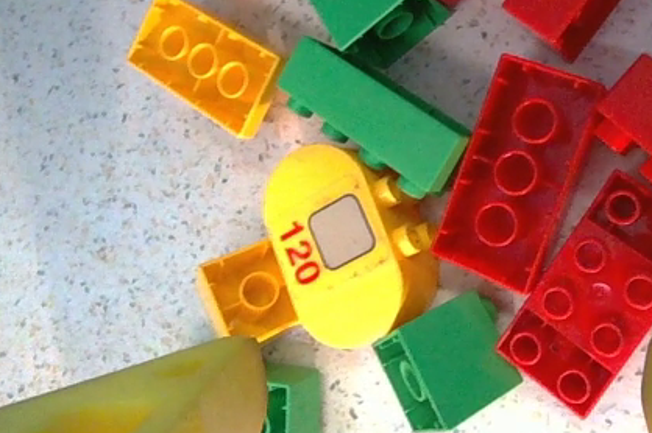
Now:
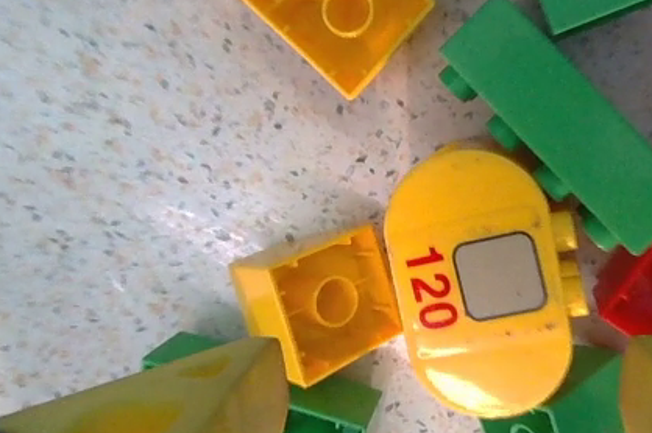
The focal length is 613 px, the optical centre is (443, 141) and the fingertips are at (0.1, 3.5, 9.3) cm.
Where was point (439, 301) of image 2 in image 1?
[305, 261]
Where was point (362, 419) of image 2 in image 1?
[287, 380]
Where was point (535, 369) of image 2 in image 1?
[379, 299]
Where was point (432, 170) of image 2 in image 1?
[286, 166]
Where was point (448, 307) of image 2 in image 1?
[312, 264]
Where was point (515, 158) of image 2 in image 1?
[344, 148]
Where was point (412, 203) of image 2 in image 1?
[277, 193]
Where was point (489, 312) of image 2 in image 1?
[339, 261]
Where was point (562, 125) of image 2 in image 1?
[358, 111]
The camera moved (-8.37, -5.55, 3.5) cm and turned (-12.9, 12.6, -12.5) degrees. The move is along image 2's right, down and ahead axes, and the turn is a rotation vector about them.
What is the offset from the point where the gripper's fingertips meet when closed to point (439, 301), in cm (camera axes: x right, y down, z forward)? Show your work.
Match in image 1: (305, 261)
Lens distortion: small
Without the rotation = (305, 261) rotated by (12.9, -12.6, 12.5) degrees = (147, 76)
Parallax in x = 147 - 439 = -292 px
Pixels from centre = 147 - 443 = -296 px
Depth = (focal length * move right - pixels from centre * move ahead) / parallax = (613 * (-8.37) - (-296) * 3.5) / (-292) = (-5130.81 - (-1036)) / (-292) = -4094.81 / (-292) = 14.0 cm
Right of the camera = (x - centre x) * depth / focal length = (439 - 443) * 14.0 / 613 = -0.1 cm
Down from the camera = (y - centre y) * depth / focal length = (301 - 141) * 14.0 / 613 = 3.7 cm
From the fingertips = (right, down, depth) - fingertips = (-0.1, 3.7, 14.0) - (0.1, 3.5, 9.3) = (-0.2, 0.2, 4.7) cm
Between the fingers? no
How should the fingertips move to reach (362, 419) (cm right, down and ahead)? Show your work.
Match in image 1: (287, 380)
Lens distortion: small
Without the rotation = (287, 380) rotated by (12.9, -12.6, 12.5) degrees = (110, 191)
Parallax in x = 110 - 362 = -252 px
Pixels from centre = 110 - 443 = -333 px
Depth = (focal length * move right - pixels from centre * move ahead) / parallax = (613 * (-8.37) - (-333) * 3.5) / (-252) = (-5130.81 - (-1165.5)) / (-252) = -3965.31 / (-252) = 15.7 cm
Right of the camera = (x - centre x) * depth / focal length = (362 - 443) * 15.7 / 613 = -2.1 cm
Down from the camera = (y - centre y) * depth / focal length = (419 - 141) * 15.7 / 613 = 7.1 cm
From the fingertips = (right, down, depth) - fingertips = (-2.1, 7.1, 15.7) - (0.1, 3.5, 9.3) = (-2.2, 3.6, 6.4) cm
Between the fingers? no
